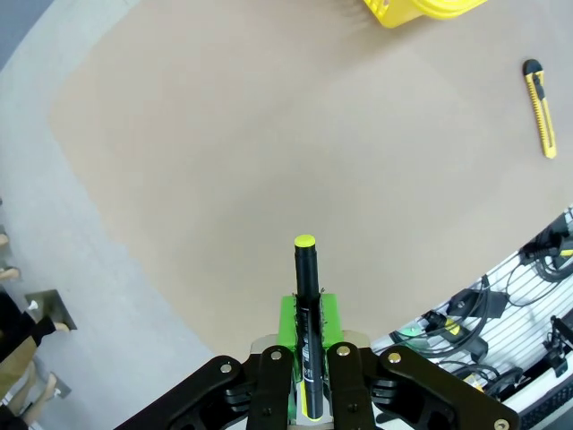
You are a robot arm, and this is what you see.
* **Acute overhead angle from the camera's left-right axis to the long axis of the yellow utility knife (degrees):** 74
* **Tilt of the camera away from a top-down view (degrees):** 17
